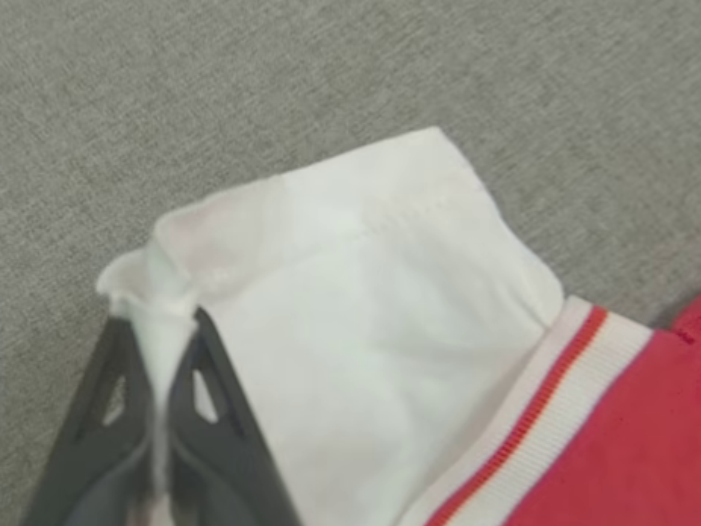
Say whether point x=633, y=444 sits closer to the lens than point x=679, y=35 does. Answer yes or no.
Yes.

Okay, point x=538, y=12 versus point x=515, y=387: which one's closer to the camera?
Point x=515, y=387.

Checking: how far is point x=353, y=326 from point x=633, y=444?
0.067 m.

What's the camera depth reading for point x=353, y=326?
0.160 m.

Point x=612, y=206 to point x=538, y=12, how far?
0.055 m.

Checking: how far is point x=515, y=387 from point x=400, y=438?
0.027 m.

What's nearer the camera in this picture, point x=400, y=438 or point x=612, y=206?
Point x=400, y=438.

